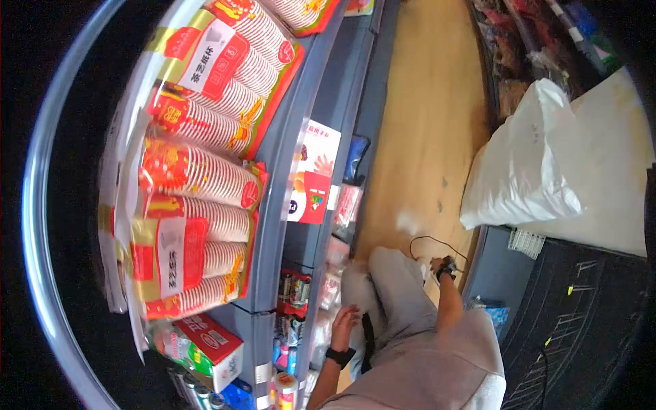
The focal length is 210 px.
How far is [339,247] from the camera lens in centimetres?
94.9

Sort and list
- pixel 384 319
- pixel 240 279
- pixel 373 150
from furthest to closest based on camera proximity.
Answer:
pixel 373 150 > pixel 384 319 > pixel 240 279

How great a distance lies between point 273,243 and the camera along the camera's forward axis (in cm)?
31.1

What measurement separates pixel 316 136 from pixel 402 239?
2.438 feet

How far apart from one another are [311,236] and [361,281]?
25.4 centimetres

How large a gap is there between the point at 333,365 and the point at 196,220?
437mm

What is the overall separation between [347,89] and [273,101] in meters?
0.414

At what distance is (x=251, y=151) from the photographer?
279 mm

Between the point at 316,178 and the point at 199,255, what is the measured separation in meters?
0.398

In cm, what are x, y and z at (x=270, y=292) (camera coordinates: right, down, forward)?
(-12.0, 12.7, 31.9)

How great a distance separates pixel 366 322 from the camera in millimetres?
580

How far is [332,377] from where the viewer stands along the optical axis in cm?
39.0

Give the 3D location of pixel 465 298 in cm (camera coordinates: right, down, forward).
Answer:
(62.6, 42.0, 86.6)

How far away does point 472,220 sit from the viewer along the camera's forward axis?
89.6 centimetres

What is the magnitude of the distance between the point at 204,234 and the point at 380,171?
984 mm

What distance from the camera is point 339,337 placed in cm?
44.9

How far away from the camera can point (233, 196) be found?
0.220 meters

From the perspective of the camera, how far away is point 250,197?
0.248 m

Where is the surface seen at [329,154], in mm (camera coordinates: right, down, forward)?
(-33, -168, 558)

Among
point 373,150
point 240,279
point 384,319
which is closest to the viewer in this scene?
point 240,279

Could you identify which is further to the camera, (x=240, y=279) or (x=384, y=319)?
(x=384, y=319)
